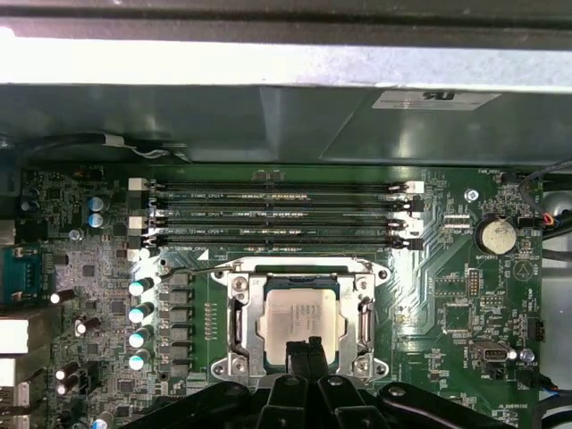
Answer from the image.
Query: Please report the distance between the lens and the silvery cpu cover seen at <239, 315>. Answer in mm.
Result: Looks like 199 mm.
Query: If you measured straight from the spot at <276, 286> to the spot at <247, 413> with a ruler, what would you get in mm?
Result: It comes to 100 mm.
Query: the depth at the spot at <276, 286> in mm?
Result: Depth: 199 mm.
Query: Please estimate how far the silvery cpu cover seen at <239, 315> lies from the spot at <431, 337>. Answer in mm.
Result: 113 mm
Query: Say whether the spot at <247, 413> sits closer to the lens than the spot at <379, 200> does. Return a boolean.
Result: true
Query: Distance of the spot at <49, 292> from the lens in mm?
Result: Close to 201 mm.
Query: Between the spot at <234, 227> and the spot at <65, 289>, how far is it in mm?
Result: Somewhere around 103 mm.
